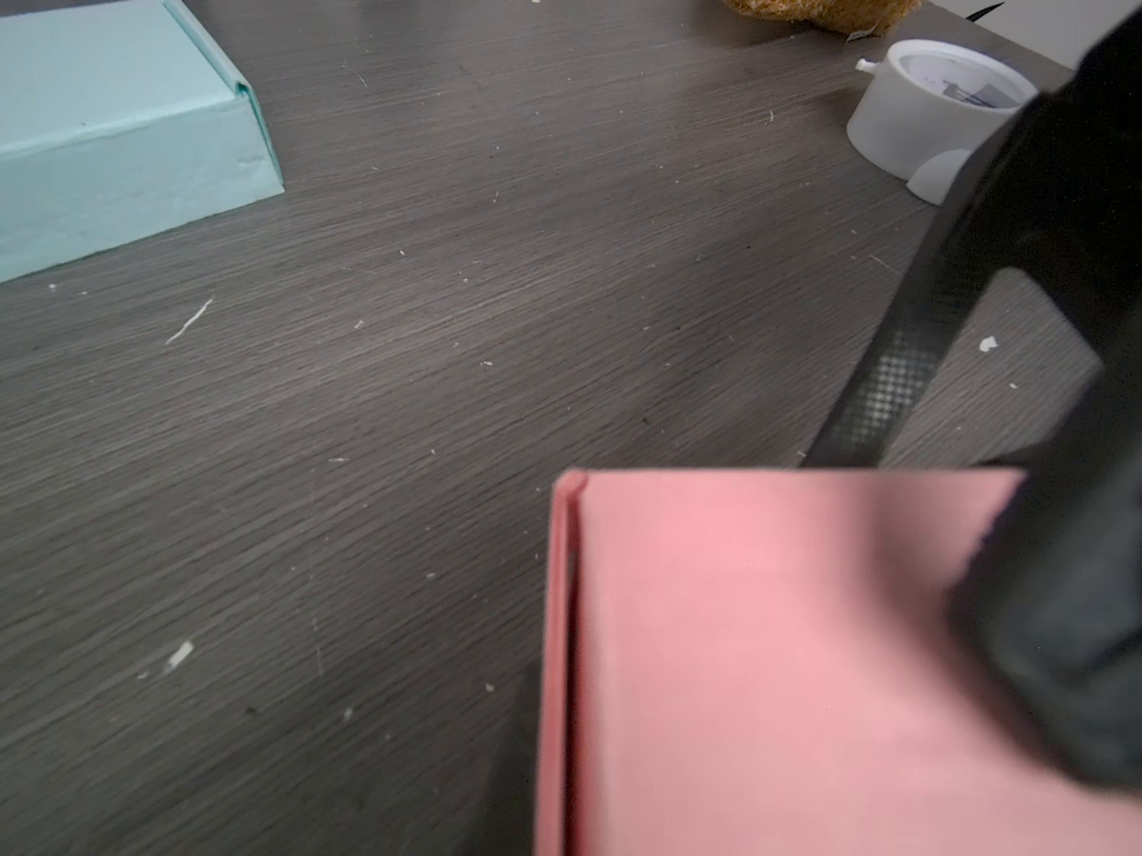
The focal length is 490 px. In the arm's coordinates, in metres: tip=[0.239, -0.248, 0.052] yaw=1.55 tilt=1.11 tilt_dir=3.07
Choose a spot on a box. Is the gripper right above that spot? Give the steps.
Box: at (51, 134)
Spot straight below the gripper: (544, 726)
Error right in the image: about -0.180 m
Error up in the image: about 0.163 m
Image right, in the arm's axes = (cos(yaw), sin(yaw)) = (cos(1.55), sin(1.55)) = (0.021, 1.000)
Image up, in the arm's axes = (-sin(yaw), cos(yaw)) = (-1.000, 0.021)
Move = error right * image right + error up * image up = -0.180 * (0.021, 1.000) + 0.163 * (-1.000, 0.021) = (-0.167, -0.177) m
Target = tip + move = (0.239, -0.248) + (-0.167, -0.177) = (0.072, -0.425) m
Length of the move = sqrt((-0.167)^2 + (-0.177)^2) = 0.243 m
Lined up (within 0.02 m)? 0.243 >= 0.02, so no
